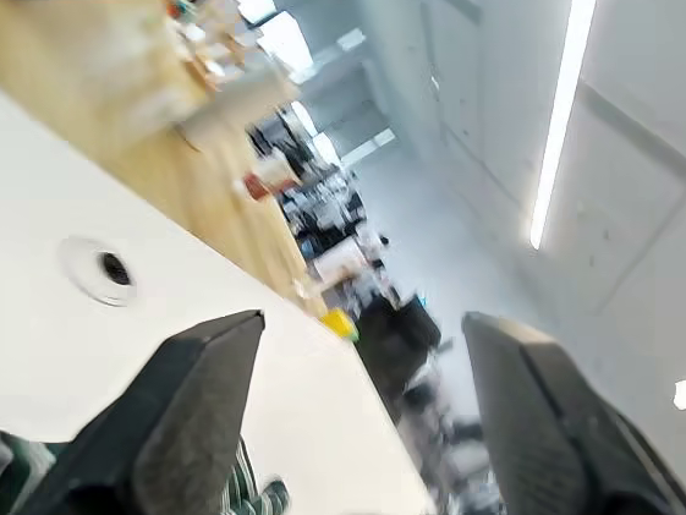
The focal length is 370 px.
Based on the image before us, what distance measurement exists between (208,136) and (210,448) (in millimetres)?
676

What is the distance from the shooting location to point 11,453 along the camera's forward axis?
0.504 feet

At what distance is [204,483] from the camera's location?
0.068 meters

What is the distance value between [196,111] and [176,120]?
0.044 metres

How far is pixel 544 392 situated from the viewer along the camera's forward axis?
62mm

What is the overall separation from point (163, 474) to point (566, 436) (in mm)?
63

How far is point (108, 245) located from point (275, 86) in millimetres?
453

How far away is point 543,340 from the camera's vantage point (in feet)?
0.247

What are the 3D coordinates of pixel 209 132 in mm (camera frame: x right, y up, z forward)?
(-230, 214, 663)

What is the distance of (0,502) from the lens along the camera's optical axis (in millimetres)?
141

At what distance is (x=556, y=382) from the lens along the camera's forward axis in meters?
0.064

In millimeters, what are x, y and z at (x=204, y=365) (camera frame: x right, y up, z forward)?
(-26, -20, 69)

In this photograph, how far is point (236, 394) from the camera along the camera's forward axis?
85 millimetres

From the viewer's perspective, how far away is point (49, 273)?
0.778ft

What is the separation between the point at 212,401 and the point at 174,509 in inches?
0.73

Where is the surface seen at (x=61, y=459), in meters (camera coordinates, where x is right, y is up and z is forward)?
(-0.039, -0.028, 0.050)

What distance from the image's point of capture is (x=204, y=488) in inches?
2.68
